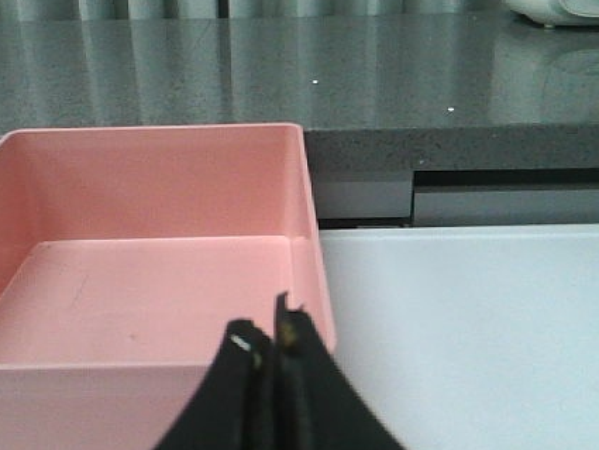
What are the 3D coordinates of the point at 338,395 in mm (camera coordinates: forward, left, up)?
(88, -5, -21)

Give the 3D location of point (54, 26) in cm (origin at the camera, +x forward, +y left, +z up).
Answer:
(103.2, 37.6, 30.5)

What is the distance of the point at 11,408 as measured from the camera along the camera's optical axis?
0.948 ft

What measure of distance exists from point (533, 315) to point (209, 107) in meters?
0.332

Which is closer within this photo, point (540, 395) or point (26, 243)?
point (540, 395)

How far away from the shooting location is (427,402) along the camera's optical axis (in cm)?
41.9

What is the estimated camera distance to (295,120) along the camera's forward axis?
0.606m

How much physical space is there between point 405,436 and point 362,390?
42 mm

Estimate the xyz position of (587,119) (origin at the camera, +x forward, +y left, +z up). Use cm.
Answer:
(60.4, -24.3, 9.0)

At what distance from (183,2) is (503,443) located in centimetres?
95.3

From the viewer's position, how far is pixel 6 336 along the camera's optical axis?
0.467m

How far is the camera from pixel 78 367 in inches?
11.06

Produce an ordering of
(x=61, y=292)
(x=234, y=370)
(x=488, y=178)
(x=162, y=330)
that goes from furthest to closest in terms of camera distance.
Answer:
(x=488, y=178) > (x=61, y=292) > (x=162, y=330) > (x=234, y=370)

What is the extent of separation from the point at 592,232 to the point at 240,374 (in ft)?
1.931

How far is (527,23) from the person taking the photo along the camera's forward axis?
40.44 inches

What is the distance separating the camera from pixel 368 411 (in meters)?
0.084

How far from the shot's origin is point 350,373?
44.2 centimetres

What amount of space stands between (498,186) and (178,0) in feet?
2.468

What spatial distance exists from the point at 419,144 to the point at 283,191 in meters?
0.121

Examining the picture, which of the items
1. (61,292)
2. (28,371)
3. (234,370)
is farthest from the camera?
(61,292)

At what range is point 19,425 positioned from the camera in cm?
29.4

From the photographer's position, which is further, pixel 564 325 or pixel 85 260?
pixel 85 260
